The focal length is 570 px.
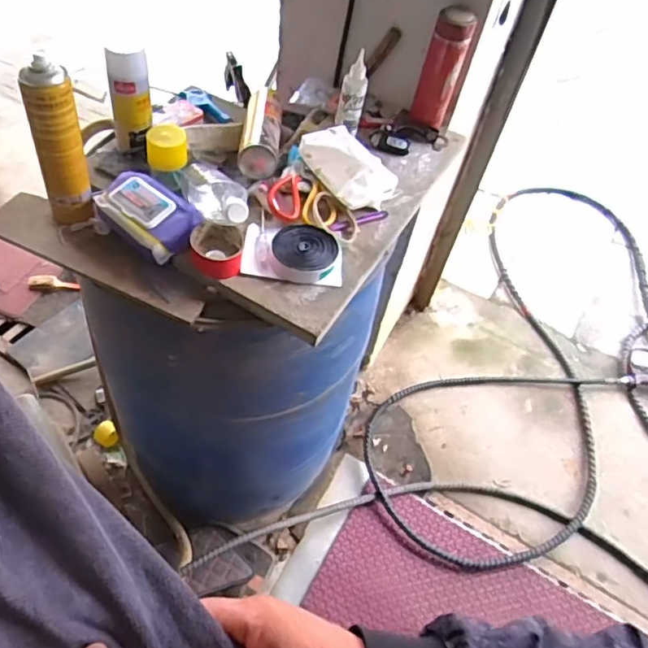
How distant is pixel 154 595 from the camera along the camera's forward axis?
1.246ft

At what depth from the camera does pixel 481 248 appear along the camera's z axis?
2.282 meters

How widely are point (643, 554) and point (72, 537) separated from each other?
173.9 cm

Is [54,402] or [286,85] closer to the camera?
[286,85]

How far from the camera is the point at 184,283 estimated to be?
0.834 meters

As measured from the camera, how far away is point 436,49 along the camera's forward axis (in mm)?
988

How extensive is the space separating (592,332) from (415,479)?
3.247 feet

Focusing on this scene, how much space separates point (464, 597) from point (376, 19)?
1385mm

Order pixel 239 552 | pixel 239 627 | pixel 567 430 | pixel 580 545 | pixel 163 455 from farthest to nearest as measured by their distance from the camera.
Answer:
pixel 567 430 > pixel 580 545 > pixel 239 552 > pixel 163 455 > pixel 239 627

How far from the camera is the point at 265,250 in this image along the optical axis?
2.795ft

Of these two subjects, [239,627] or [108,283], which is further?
[108,283]

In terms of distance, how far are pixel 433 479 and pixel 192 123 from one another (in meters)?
1.230

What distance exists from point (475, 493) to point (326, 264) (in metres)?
1.154

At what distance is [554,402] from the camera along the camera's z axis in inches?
76.07

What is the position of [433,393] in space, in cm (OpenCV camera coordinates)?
(35.0, 22.0, 190.9)

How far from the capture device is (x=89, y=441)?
1.655 m

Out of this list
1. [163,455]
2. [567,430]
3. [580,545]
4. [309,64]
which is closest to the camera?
[309,64]

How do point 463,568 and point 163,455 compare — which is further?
point 463,568

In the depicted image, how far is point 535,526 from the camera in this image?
1685 mm

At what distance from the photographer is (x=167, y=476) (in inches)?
54.44

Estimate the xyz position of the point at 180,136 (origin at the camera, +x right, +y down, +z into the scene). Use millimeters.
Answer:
(-227, -295, 872)

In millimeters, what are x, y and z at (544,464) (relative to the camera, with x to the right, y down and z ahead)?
(648, 414, 1794)

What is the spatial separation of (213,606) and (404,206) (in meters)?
0.716
